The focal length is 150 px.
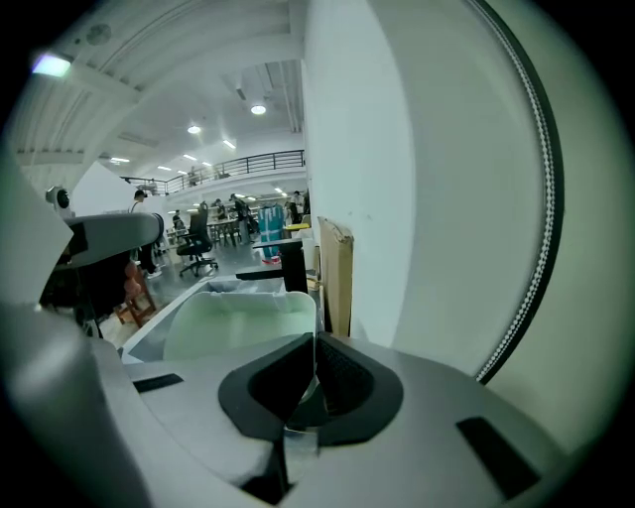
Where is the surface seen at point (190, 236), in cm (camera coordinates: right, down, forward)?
(-203.6, -28.1, 197.0)

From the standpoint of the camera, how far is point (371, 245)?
0.10 metres

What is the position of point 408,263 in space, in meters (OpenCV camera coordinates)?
(0.041, 0.004, 0.062)

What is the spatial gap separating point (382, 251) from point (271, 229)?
272.0cm

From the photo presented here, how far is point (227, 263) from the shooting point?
2.56m

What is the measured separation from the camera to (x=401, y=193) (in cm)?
6.0

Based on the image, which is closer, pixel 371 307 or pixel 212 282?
pixel 371 307

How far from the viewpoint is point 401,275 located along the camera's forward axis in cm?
6.8

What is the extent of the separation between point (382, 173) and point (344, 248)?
89 mm

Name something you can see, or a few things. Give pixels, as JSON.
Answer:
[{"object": "pale green soap dish", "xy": [239, 322]}]

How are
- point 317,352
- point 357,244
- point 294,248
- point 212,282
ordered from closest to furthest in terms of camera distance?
1. point 317,352
2. point 357,244
3. point 294,248
4. point 212,282

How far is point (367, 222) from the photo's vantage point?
107mm

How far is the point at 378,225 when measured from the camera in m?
0.09

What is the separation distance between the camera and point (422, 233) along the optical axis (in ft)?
0.17

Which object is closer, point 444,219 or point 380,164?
point 444,219

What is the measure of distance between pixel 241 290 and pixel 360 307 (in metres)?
0.56

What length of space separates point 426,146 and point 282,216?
2.85 meters

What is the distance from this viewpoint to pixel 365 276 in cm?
12.0
